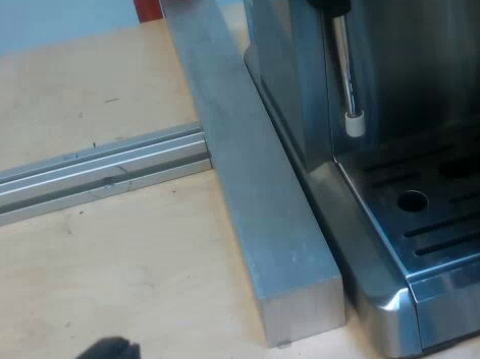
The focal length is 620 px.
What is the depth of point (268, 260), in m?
0.370
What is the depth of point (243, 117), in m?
0.477
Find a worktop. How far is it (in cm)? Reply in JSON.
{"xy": [87, 279], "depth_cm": 44.5}
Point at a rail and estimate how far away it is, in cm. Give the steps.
Pixel: (76, 176)
Opposite edges: (76, 154), (88, 201)
Span in pixels = √((88 − 76)² + (201 − 154)²) = 49 px
Actual span ≈ 4.0 cm
Distance = focal length × actual span ÷ span in pixels = 620 × 4.0 ÷ 49 = 50.6 cm
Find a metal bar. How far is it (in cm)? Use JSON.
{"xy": [260, 207], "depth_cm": 40.3}
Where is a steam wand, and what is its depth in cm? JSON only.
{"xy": [345, 75], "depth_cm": 38.1}
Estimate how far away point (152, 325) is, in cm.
41.0
